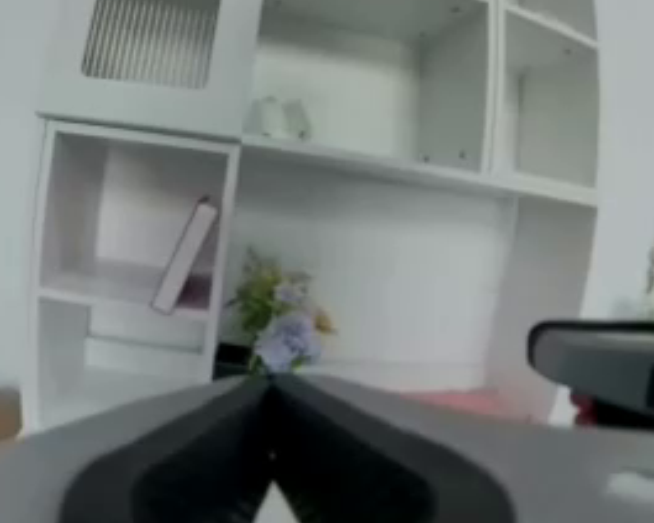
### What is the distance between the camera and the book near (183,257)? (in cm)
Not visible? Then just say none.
45.9 centimetres

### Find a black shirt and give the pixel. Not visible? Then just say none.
none

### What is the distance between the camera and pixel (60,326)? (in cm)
54.8 centimetres

